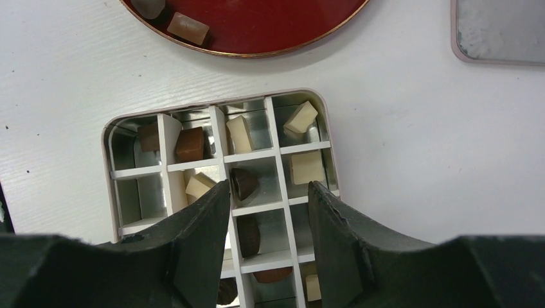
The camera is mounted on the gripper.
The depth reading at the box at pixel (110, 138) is 0.223 meters.
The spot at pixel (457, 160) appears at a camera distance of 0.275 meters.
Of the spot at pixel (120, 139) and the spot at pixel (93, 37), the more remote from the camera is the spot at pixel (93, 37).
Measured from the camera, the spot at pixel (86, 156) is 0.272 meters away.
